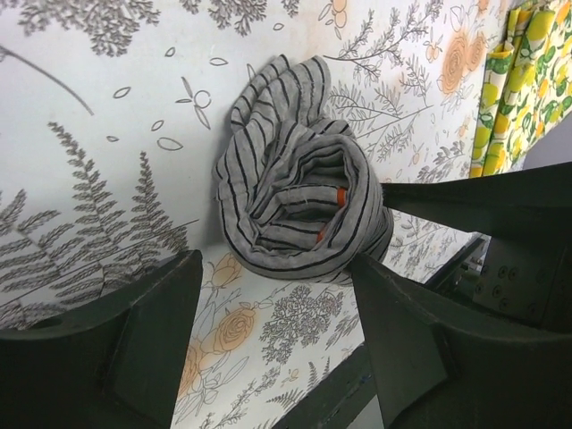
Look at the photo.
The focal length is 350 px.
**distance from camera to the lemon-print cloth at (x=527, y=58)? Reply in plain English.**
Seen from the camera, the lemon-print cloth at (x=527, y=58) lies at a depth of 31.4 cm.

**Need depth of the surface at (x=553, y=323) from the camera. Reply in plain English.**
The surface at (x=553, y=323) appears at a camera distance of 13.4 cm.

**Say the depth of the surface at (x=280, y=110). Reply in plain English.**
The image puts the surface at (x=280, y=110) at a depth of 14.7 cm.

**How far does the surface at (x=176, y=129) lie from the point of view of this shot? Reply in plain English.**
The estimated depth of the surface at (x=176, y=129) from the camera is 12.6 cm.

**How far back is the surface at (x=437, y=52) relative to the surface at (x=147, y=287), as seen by the camera? Reply in plain English.**
Seen from the camera, the surface at (x=437, y=52) lies further off than the surface at (x=147, y=287) by about 14.3 cm.

**So how far away from us is the surface at (x=474, y=117) in this picture? Reply in plain English.**
In this image, the depth of the surface at (x=474, y=117) is roughly 33.8 cm.

**I need to know: is the surface at (x=441, y=263) over 95 cm from the camera?**
No.

